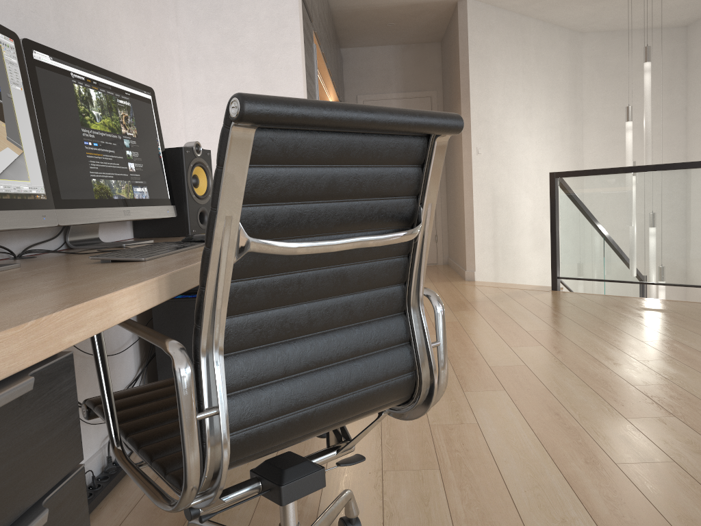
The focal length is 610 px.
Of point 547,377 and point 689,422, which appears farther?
point 547,377

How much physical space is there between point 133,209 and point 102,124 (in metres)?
0.27

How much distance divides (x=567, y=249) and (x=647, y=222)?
68 cm

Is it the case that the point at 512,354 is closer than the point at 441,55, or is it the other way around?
the point at 512,354

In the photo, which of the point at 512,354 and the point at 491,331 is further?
the point at 491,331

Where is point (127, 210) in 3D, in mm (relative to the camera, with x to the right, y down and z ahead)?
(-680, -160, 1852)

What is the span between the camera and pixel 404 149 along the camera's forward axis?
104 centimetres

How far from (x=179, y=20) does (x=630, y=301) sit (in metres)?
3.63

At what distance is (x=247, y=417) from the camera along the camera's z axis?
0.93 metres

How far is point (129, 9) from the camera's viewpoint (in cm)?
237

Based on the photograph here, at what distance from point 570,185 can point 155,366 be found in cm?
378

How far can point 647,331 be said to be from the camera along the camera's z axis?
355cm

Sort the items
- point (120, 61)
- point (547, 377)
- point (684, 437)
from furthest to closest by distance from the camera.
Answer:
point (547, 377), point (120, 61), point (684, 437)

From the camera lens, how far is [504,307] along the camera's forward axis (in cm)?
455

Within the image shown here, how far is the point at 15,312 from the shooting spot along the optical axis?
64 cm

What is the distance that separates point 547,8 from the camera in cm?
620

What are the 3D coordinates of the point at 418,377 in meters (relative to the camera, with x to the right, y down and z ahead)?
(0.13, 0.23, 1.19)

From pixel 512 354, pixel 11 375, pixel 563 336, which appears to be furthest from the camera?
pixel 563 336

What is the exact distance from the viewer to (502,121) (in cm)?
621

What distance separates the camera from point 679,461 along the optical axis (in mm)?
1869

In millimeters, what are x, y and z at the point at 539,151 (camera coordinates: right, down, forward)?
(2082, -1235, 6701)

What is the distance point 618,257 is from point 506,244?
1660mm

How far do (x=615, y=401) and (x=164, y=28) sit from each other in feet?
8.30
